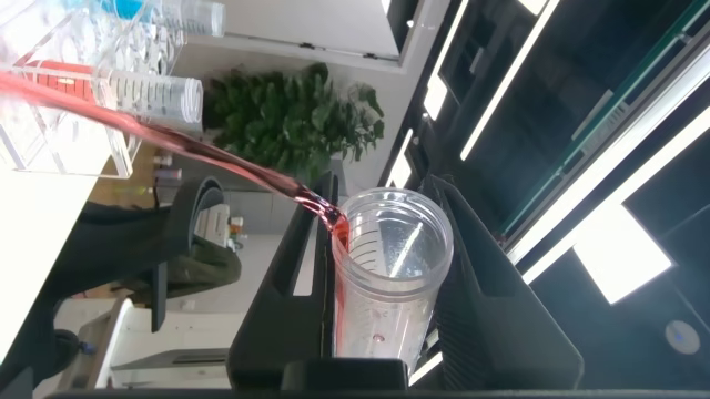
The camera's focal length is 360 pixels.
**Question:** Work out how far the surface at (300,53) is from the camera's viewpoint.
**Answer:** 2.84 metres.

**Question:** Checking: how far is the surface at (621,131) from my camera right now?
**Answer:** 2.07 metres.

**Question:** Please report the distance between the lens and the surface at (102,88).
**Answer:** 0.23 metres.

